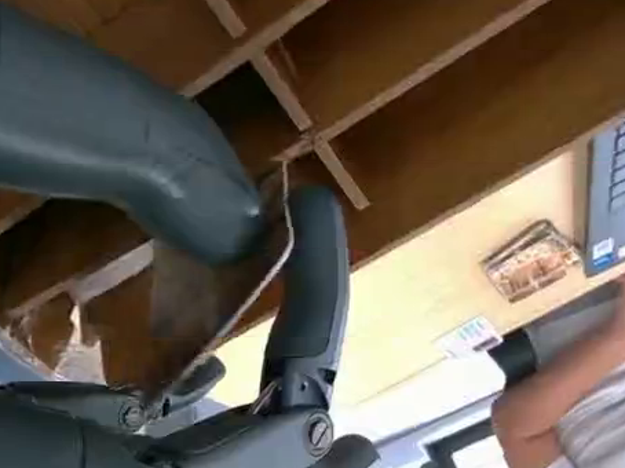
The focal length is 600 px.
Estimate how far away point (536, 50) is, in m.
0.169
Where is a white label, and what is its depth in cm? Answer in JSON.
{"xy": [475, 337], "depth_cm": 58.9}
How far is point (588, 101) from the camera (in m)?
0.155
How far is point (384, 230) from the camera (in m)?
0.175
